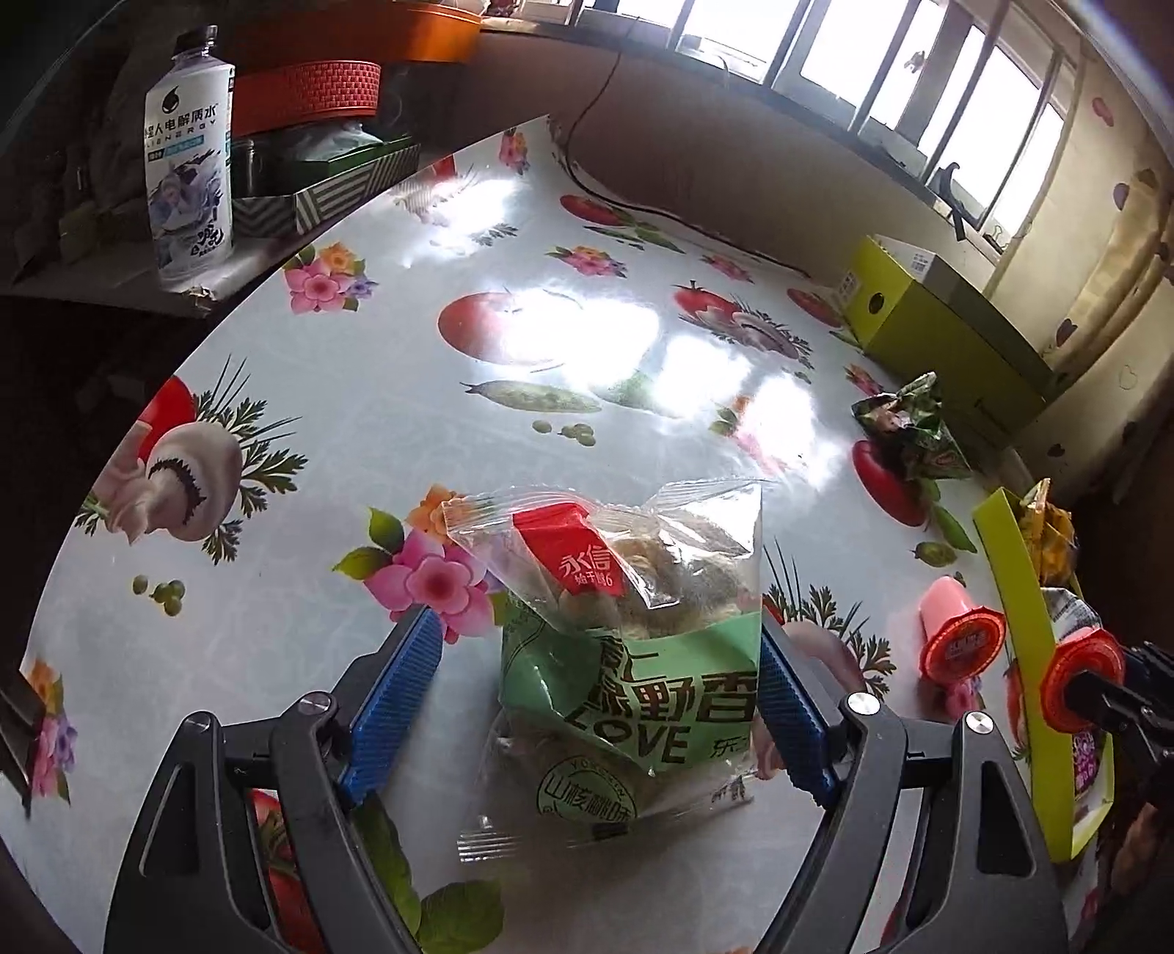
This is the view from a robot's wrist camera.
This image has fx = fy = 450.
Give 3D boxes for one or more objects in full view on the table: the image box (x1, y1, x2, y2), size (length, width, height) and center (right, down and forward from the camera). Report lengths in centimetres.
1. green snack packet: [445, 481, 761, 823], [9.9, 6.3, 5.4], [0.6, 3.3, 10.9] cm

